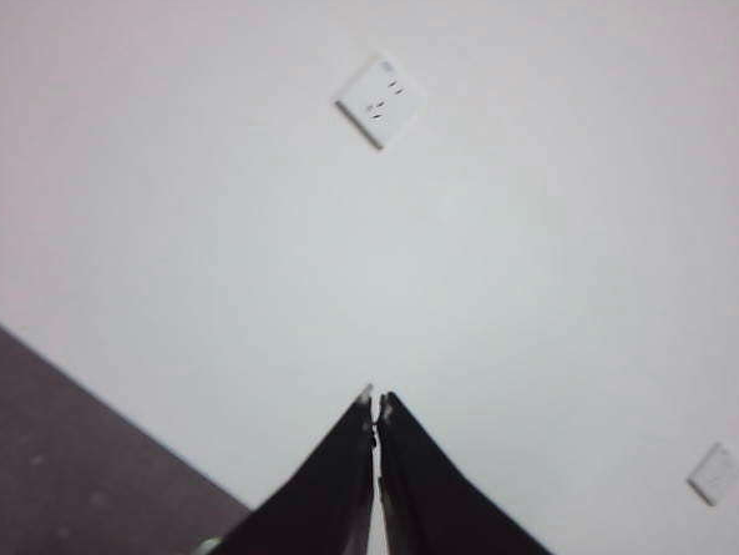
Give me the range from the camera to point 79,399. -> That's 0.650 m.
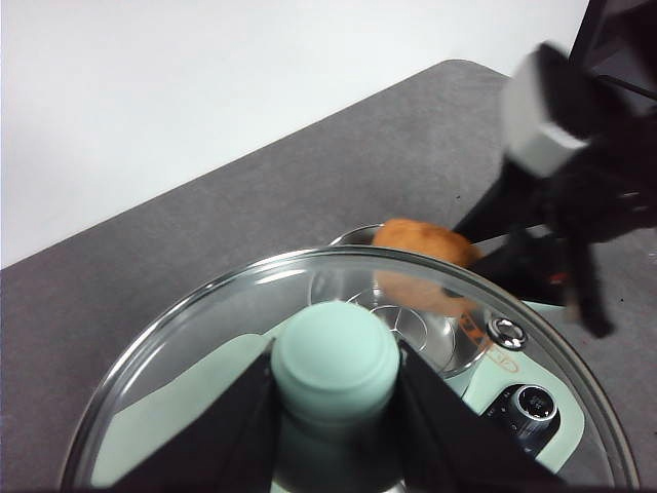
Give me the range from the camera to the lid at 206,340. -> That's 0.165 m.
